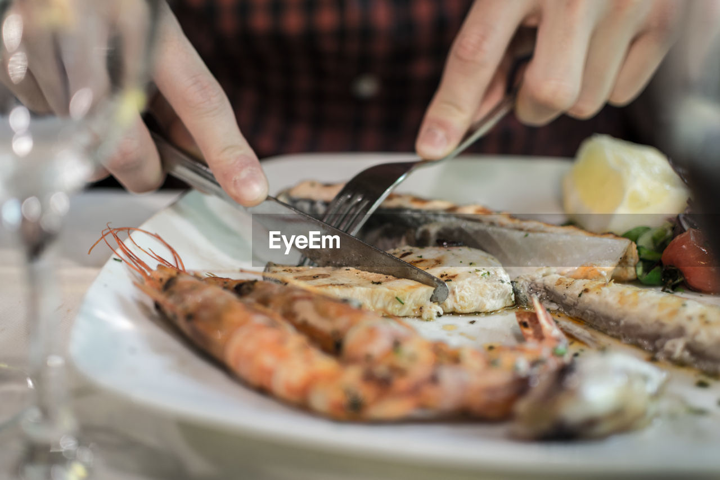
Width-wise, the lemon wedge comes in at 2 inches.
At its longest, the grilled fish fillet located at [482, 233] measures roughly 7 inches.
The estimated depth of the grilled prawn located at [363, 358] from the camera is 9 inches.
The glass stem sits 8 inches from the camera.
